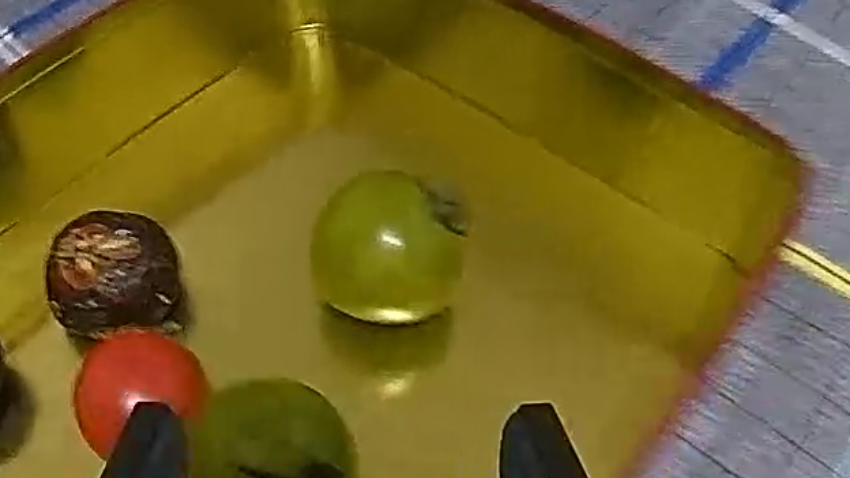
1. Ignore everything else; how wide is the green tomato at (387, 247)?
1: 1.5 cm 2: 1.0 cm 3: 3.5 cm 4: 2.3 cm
3
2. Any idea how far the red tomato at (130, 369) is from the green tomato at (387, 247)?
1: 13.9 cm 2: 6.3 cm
2
